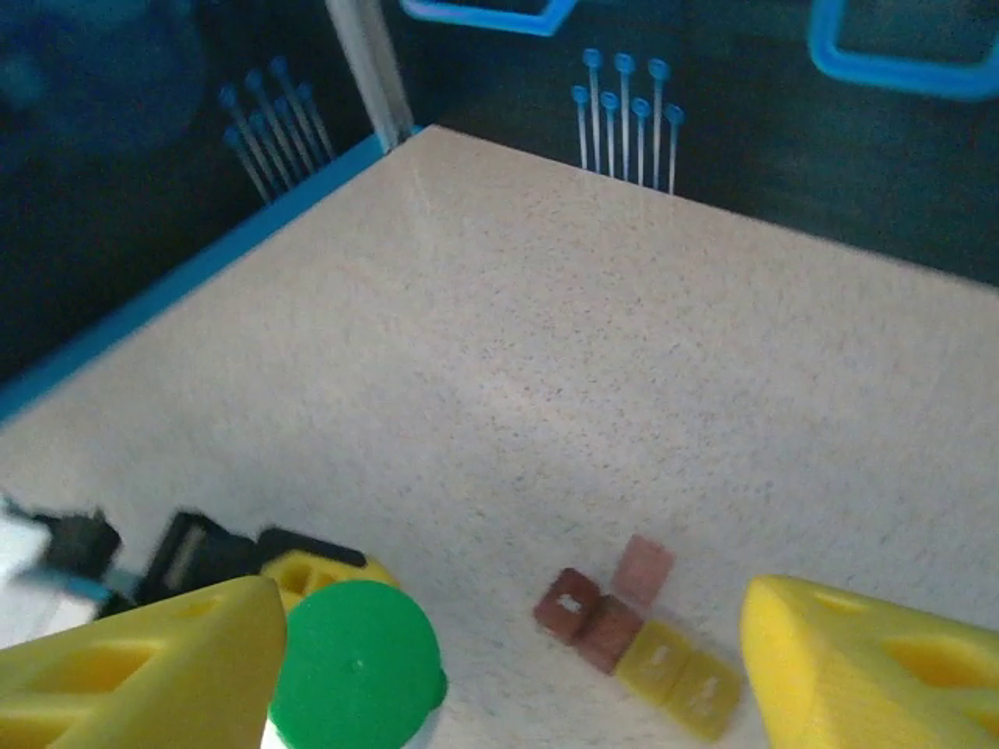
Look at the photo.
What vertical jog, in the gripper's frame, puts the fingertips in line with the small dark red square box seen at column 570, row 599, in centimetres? Down 20.5 cm.
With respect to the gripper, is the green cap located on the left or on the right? Left.
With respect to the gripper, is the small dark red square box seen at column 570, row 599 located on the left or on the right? Right.
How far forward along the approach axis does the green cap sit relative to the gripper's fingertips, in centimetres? Roughly 2.2 cm.
